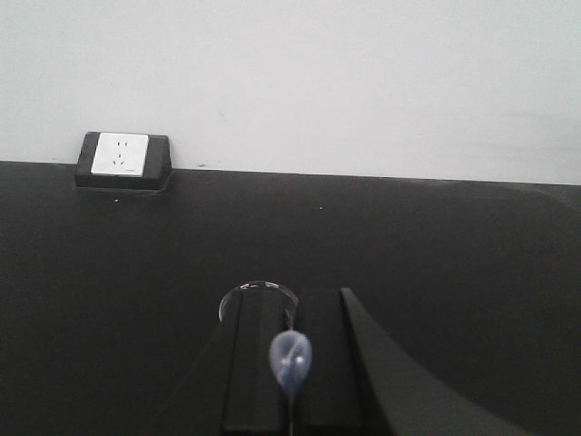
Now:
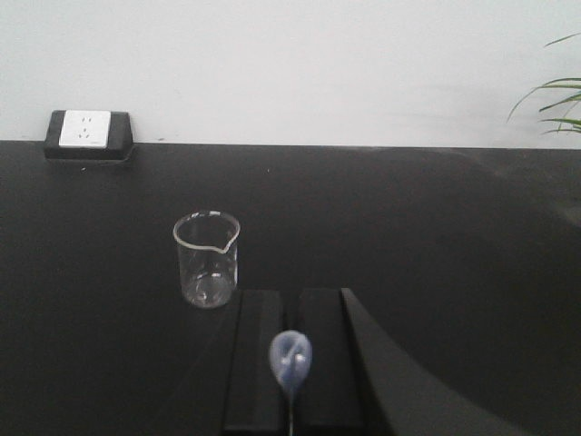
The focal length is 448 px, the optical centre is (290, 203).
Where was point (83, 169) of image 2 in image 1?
[116, 200]
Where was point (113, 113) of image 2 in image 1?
[151, 136]
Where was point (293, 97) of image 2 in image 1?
[351, 123]
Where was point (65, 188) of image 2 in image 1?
[95, 225]
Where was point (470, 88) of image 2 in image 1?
[559, 117]
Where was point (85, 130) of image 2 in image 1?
[120, 156]
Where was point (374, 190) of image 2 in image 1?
[447, 237]
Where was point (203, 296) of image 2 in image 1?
hidden
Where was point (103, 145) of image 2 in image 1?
[139, 174]
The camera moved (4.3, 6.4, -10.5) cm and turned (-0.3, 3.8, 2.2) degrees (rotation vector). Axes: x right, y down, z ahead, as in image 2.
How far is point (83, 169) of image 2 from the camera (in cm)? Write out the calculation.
Same point in image 1: (116, 200)
Lens distortion: small
Corrected for the turn = (116, 200) rotated by (0.3, -3.8, -2.2) degrees = (81, 205)
Shift in y = 205 - 169 = 36 px
Pixels from centre = 205 - 203 = 2 px
Depth = (focal length × move down - pixels from centre × move ahead) / shift = (448 × 6.4 - 2 × (-10.5)) / 36 = (2867.2 - (-21)) / 36 = 2888.2 / 36 = 80.2 cm
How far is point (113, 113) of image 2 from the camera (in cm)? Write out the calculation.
Same point in image 1: (151, 136)
Lens distortion: small
Corrected for the turn = (151, 136) rotated by (0.3, -3.8, -2.2) degrees = (115, 138)
Shift in y = 138 - 113 = 25 px
Pixels from centre = 138 - 203 = -65 px
Depth = (focal length × move down - pixels from centre × move ahead) / shift = (448 × 6.4 - (-65) × (-10.5)) / 25 = (2867.2 - 682.5) / 25 = 2184.7 / 25 = 87.4 cm
